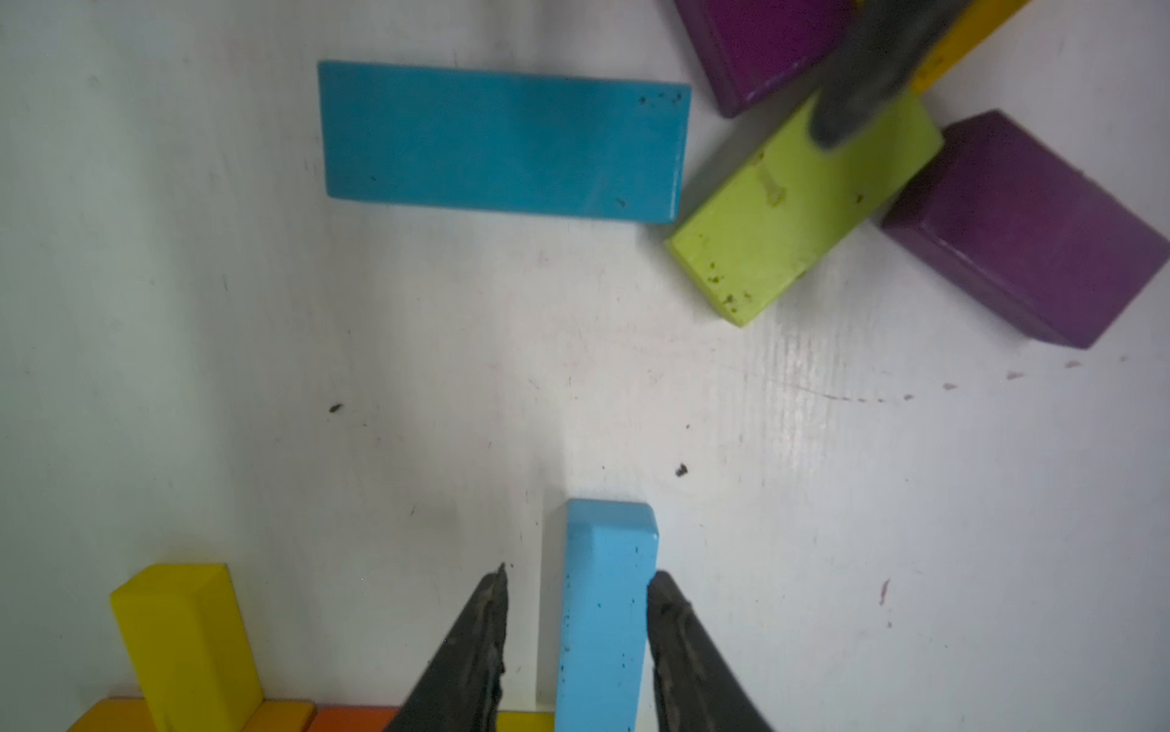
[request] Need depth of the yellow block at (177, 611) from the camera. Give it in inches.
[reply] 5.5 inches.
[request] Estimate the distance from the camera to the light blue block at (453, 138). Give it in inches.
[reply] 4.0 inches.
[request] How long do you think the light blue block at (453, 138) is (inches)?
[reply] 3.5 inches.
